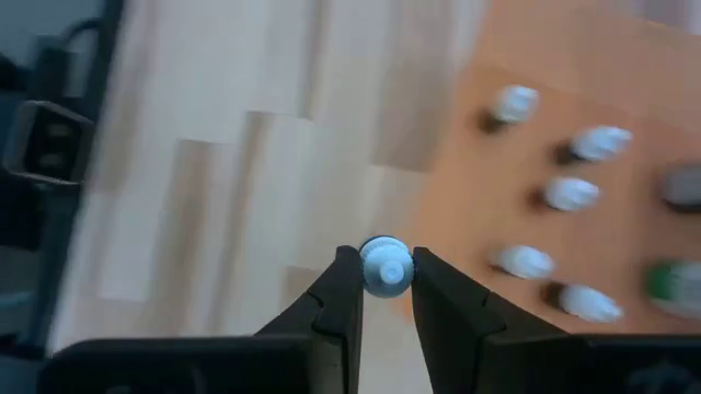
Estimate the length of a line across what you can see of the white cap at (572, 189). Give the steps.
True size ≈ 1.9 cm
Edges: (572, 177), (572, 210)
Apparent size = 210 - 177 = 33 px
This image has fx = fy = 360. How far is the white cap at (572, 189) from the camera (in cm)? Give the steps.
Distance = focal length × true size / apparent size = 360 × 1.9 / 33 = 20.7 cm
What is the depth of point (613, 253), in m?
0.229
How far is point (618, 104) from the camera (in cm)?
23.9
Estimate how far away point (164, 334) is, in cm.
22.3
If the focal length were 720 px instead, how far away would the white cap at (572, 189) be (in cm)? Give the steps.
Distance = focal length × true size / apparent size = 720 × 1.9 / 33 = 41.5 cm
